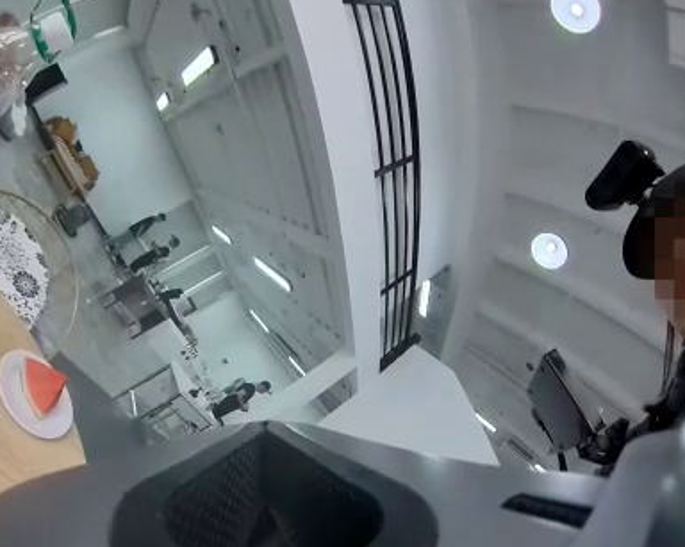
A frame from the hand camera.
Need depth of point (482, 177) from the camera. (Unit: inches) 142.5 in
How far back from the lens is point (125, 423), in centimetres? 142.9 cm
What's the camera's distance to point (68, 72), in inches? 106.5 in
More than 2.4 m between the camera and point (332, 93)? Nope
